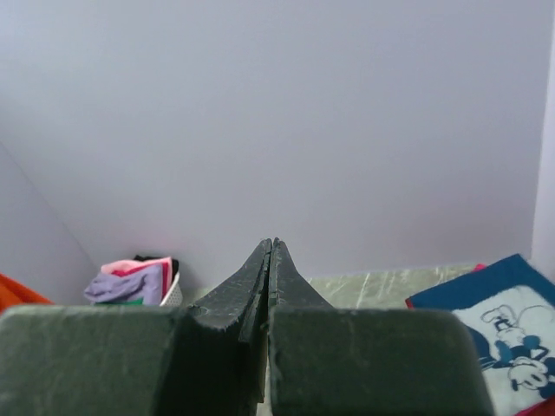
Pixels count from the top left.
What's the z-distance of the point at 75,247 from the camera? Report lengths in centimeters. 101.8
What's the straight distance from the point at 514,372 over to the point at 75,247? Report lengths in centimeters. 110.4
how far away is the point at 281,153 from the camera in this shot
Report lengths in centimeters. 74.7
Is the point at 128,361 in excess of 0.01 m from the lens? yes
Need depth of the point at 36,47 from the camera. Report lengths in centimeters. 72.4
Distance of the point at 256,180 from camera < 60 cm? no
